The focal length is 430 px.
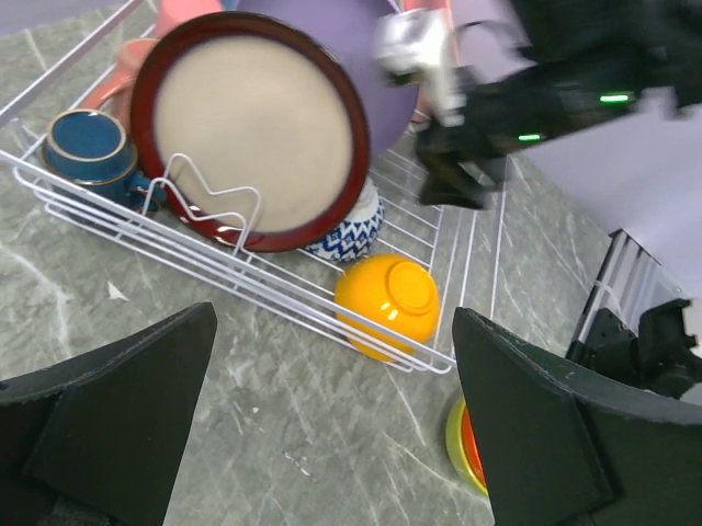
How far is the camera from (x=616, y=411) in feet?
0.208

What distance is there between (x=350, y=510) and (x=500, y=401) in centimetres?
33.1

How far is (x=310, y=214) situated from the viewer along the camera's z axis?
39.8 cm

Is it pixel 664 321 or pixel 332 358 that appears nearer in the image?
pixel 332 358

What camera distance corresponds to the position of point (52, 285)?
14.10 inches

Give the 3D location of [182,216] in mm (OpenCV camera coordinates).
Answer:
(-151, -45, 387)

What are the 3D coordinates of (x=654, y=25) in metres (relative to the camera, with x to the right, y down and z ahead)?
(0.164, -0.129, 0.228)

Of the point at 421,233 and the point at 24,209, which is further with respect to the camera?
the point at 421,233

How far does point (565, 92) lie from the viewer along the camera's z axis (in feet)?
0.880

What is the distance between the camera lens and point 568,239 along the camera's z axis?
663 millimetres

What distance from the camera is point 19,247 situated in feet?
1.182

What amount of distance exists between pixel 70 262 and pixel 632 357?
0.601 meters

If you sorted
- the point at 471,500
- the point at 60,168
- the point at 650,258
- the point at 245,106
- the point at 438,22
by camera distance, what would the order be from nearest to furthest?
the point at 438,22 < the point at 60,168 < the point at 245,106 < the point at 471,500 < the point at 650,258

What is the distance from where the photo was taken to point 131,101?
0.340 meters

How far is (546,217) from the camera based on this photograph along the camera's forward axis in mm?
664

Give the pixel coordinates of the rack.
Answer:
[219,270]

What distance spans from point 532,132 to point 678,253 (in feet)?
1.918

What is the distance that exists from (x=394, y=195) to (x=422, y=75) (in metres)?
0.266
